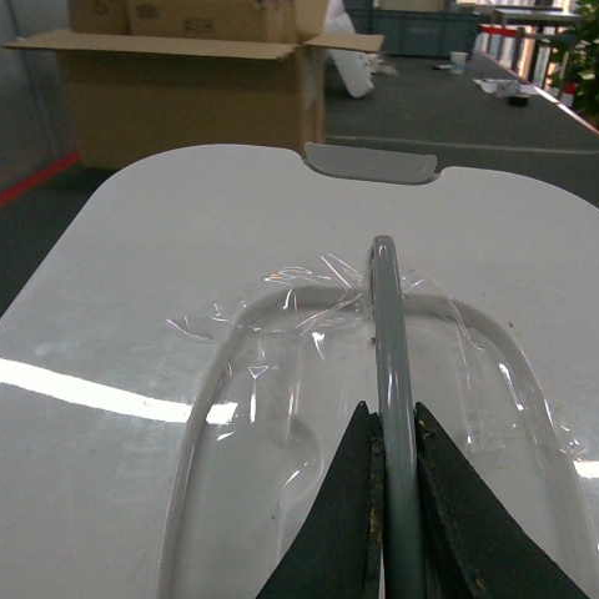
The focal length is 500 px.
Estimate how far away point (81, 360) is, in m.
0.15
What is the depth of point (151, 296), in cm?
16.7
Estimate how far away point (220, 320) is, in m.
0.16
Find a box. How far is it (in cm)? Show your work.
Location: (206, 19)
Opposite edges: (129, 21), (293, 21)
Span in pixels = 293 - 129 = 164 px
Physical span ≈ 30.0 cm
Depth = focal length × physical span / span in pixels = 500 × 30.0 / 164 = 91.5 cm
